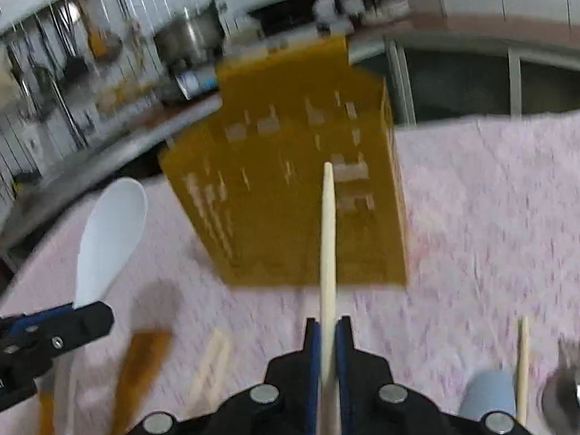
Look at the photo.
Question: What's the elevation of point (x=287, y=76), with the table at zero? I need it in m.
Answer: roughly 0.140 metres

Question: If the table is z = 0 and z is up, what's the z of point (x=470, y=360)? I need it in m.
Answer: roughly 0.000 metres

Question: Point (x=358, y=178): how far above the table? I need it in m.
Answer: roughly 0.090 metres

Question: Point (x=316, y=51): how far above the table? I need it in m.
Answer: roughly 0.154 metres

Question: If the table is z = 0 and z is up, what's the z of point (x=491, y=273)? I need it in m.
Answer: roughly 0.000 metres

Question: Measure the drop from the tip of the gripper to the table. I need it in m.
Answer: roughly 0.085 metres

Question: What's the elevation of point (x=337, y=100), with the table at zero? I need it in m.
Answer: roughly 0.113 metres

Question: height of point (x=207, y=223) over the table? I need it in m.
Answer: roughly 0.067 metres

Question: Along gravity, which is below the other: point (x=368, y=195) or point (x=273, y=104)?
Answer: point (x=368, y=195)

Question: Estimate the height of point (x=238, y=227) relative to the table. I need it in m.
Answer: roughly 0.061 metres

